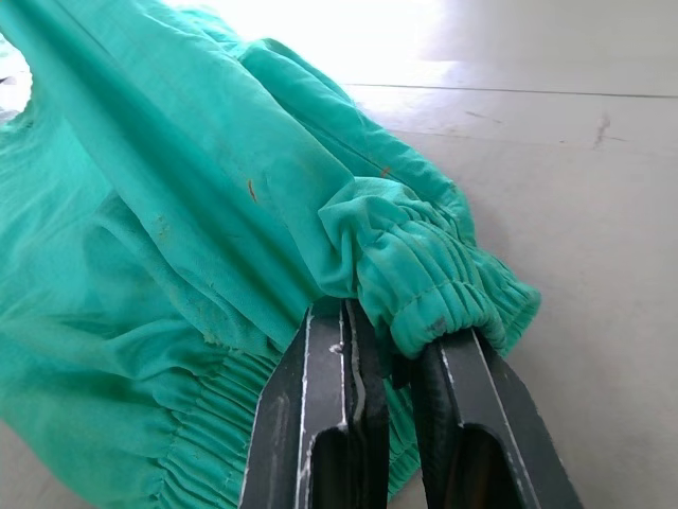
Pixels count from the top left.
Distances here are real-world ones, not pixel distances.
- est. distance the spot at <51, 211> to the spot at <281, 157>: 161 millimeters
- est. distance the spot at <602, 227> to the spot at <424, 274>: 89 millimeters
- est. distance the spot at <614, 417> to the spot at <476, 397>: 63 millimeters
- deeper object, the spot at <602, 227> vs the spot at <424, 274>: the spot at <602, 227>
